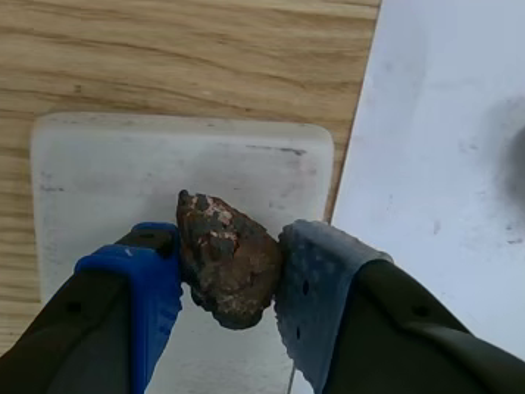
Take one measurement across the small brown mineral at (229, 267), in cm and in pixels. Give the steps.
True size ≈ 2.5 cm
Edges: (180, 234), (273, 296)
Apparent size = √((273 - 180)² + (296 - 234)²) = 112 px
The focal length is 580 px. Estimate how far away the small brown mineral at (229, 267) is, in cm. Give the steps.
Distance from the camera = focal length × true size / apparent size = 580 × 2.5 / 112 = 12.9 cm
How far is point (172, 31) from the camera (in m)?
0.116
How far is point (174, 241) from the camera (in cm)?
12.7
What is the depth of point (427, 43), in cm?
11.9
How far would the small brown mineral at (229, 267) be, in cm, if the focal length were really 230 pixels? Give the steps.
Distance from the camera = focal length × true size / apparent size = 230 × 2.5 / 112 = 5.1 cm
